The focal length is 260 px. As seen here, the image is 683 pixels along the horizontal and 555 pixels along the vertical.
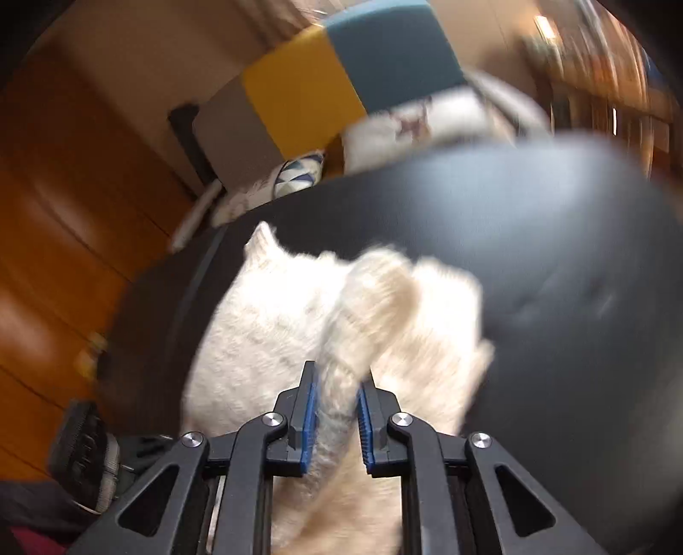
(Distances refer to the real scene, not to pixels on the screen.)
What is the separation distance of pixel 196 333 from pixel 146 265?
1.14 m

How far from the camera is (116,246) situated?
1.01 m

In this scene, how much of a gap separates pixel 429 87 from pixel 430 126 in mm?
245

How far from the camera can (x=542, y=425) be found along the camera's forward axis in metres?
0.14

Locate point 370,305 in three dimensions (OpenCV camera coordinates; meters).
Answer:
(0.015, 0.003, 0.117)

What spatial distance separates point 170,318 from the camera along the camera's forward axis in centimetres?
51.2

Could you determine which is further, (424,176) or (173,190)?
(173,190)

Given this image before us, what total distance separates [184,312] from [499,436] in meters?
0.56

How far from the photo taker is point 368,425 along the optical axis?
75 mm

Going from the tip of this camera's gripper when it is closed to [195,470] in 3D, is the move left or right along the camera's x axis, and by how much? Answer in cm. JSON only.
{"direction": "left", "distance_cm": 3.8}

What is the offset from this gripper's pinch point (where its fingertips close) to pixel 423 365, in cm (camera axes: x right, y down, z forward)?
(5.0, 0.3, 1.6)

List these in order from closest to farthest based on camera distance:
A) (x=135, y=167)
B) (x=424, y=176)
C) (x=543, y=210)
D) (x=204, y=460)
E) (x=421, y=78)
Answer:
(x=204, y=460)
(x=543, y=210)
(x=424, y=176)
(x=421, y=78)
(x=135, y=167)

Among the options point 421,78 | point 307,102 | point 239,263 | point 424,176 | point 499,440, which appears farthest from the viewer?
point 307,102

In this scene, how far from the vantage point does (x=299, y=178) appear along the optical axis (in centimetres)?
80.0

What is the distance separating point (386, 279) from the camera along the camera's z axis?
121 millimetres

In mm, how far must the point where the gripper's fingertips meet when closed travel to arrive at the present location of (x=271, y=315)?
101

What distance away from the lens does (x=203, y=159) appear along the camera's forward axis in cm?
107.9

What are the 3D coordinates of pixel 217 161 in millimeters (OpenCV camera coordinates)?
(-570, -654, 1049)

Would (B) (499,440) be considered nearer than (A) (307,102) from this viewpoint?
Yes

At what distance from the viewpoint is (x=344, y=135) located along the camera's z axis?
0.78 m

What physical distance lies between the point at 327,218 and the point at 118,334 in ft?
2.87

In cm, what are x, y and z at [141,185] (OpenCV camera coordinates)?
(-115.8, -66.9, 113.4)

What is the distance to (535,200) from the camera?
24.3cm

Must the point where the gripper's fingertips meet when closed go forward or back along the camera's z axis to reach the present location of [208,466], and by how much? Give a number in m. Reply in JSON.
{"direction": "back", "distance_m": 0.071}

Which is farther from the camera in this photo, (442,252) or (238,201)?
(238,201)

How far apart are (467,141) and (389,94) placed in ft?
1.18

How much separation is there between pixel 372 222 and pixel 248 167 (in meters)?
0.96
